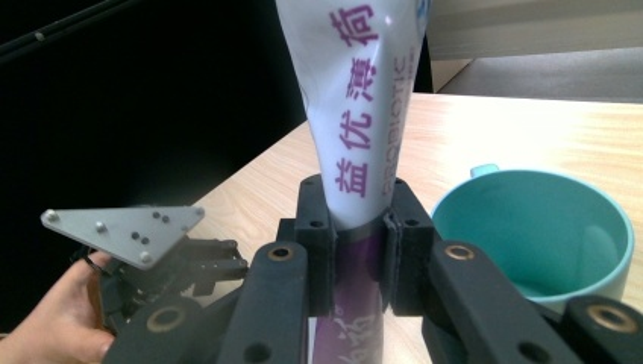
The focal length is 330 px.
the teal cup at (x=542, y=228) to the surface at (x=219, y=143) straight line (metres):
1.172
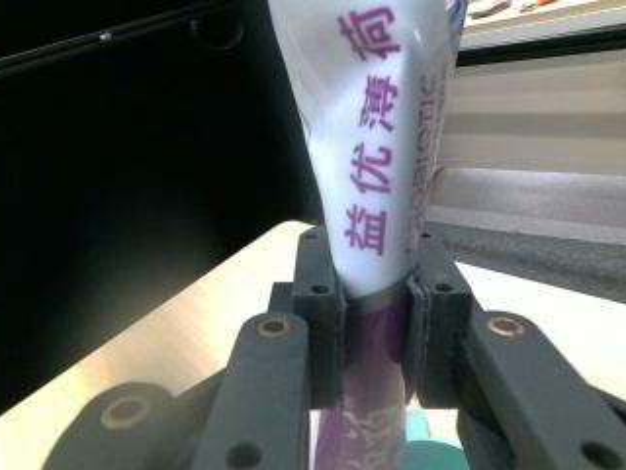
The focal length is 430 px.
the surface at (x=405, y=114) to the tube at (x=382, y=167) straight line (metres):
0.009
